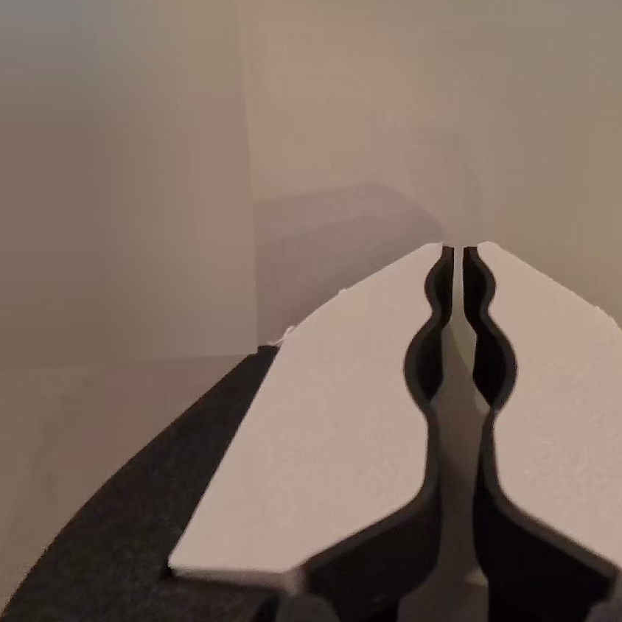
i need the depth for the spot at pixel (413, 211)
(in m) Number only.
0.154
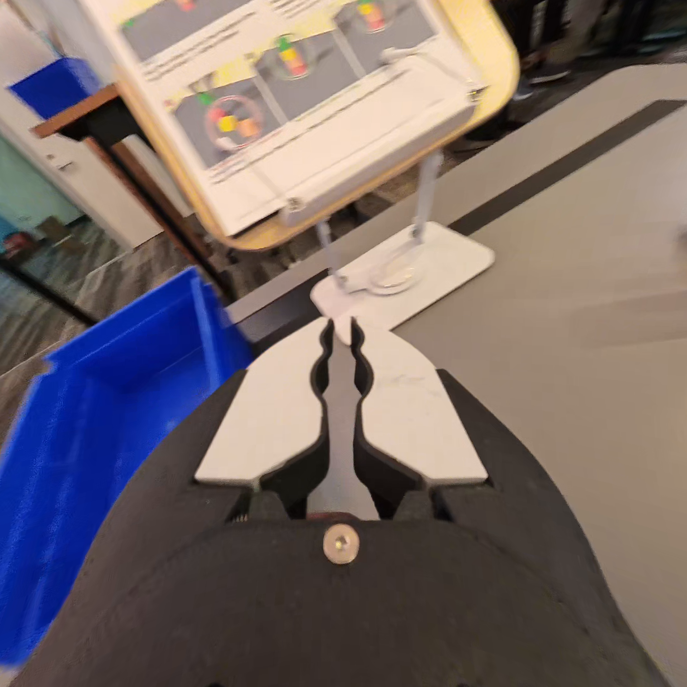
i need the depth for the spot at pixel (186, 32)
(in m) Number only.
0.262
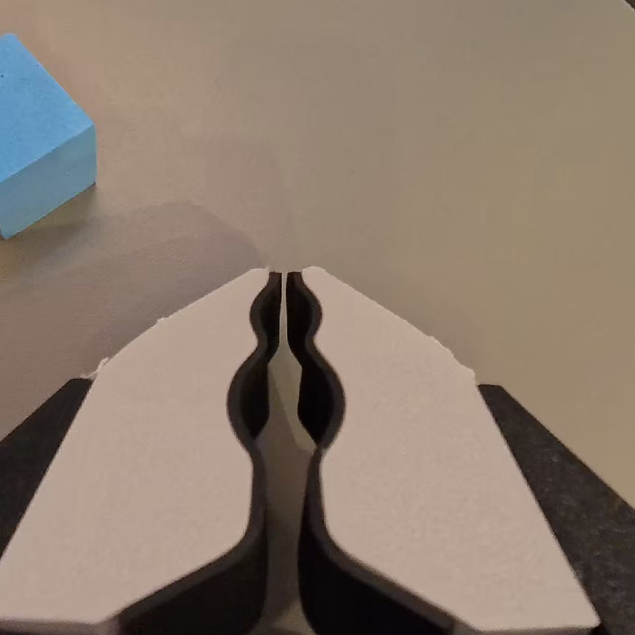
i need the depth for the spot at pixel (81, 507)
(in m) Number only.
0.073
